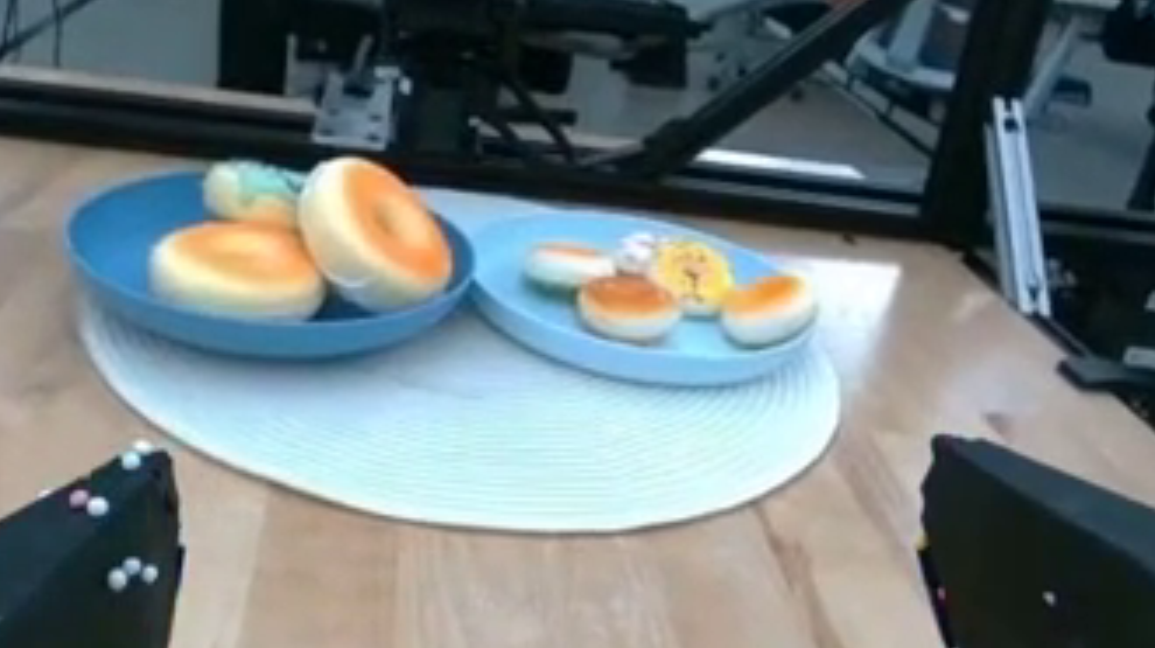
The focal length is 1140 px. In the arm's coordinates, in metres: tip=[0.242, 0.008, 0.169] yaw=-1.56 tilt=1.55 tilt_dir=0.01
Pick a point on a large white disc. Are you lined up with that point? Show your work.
Large white disc: pixel (463, 457)
Where the gripper would land if it went straight down: below the picture
Error right in the picture: about 0.022 m
Error up in the picture: about 0.306 m
Picture right, in the arm's axes = (cos(yaw), sin(yaw)) = (cos(-1.56), sin(-1.56)) = (0.011, -1.000)
Picture up, in the arm's axes = (-sin(yaw), cos(yaw)) = (1.000, 0.011)
Move = error right * picture right + error up * picture up = 0.022 * (0.011, -1.000) + 0.306 * (1.000, 0.011) = (0.306, -0.019) m
New position = tip + move = (0.242, 0.008) + (0.306, -0.019) = (0.548, -0.011) m
Length of the move = sqrt(0.306^2 + (-0.019)^2) = 0.307 m
Lined up (within 0.02 m)? 0.307 >= 0.02, so no
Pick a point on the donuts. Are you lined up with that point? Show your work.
Donuts: pixel (379, 232)
Where the gripper would land if it went straight down: below the picture
Error right in the picture: about -0.023 m
Error up in the picture: about 0.404 m
Picture right, in the arm's axes = (cos(yaw), sin(yaw)) = (cos(-1.56), sin(-1.56)) = (0.011, -1.000)
Picture up, in the arm's axes = (-sin(yaw), cos(yaw)) = (1.000, 0.011)
Move = error right * picture right + error up * picture up = -0.023 * (0.011, -1.000) + 0.404 * (1.000, 0.011) = (0.404, 0.027) m
New position = tip + move = (0.242, 0.008) + (0.404, 0.027) = (0.646, 0.035) m
Length of the move = sqrt(0.404^2 + 0.027^2) = 0.405 m
Lined up (within 0.02 m)? 0.405 >= 0.02, so no
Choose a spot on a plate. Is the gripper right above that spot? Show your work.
Plate: pixel (148, 299)
Where the gripper would land if it went straight down: below the picture
Error right in the picture: about -0.116 m
Error up in the picture: about 0.351 m
Picture right, in the arm's axes = (cos(yaw), sin(yaw)) = (cos(-1.56), sin(-1.56)) = (0.011, -1.000)
Picture up, in the arm's axes = (-sin(yaw), cos(yaw)) = (1.000, 0.011)
Move = error right * picture right + error up * picture up = -0.116 * (0.011, -1.000) + 0.351 * (1.000, 0.011) = (0.350, 0.120) m
New position = tip + move = (0.242, 0.008) + (0.350, 0.120) = (0.592, 0.128) m
Length of the move = sqrt(0.350^2 + 0.120^2) = 0.370 m
Lined up (within 0.02 m)? 0.370 >= 0.02, so no
